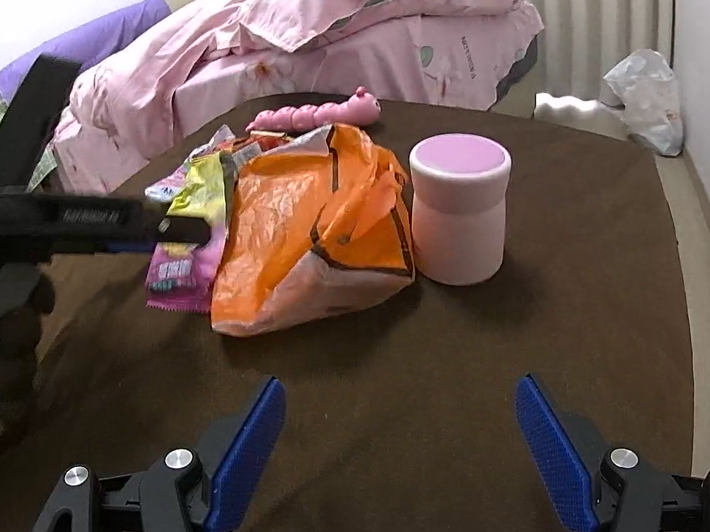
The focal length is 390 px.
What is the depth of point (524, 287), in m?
0.200
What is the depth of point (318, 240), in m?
0.170
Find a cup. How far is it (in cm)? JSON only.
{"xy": [460, 212], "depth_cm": 17.7}
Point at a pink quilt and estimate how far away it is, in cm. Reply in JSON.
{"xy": [338, 19], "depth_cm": 38.0}
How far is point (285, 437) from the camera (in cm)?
14.9
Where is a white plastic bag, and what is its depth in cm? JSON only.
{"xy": [647, 103], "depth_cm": 121.2}
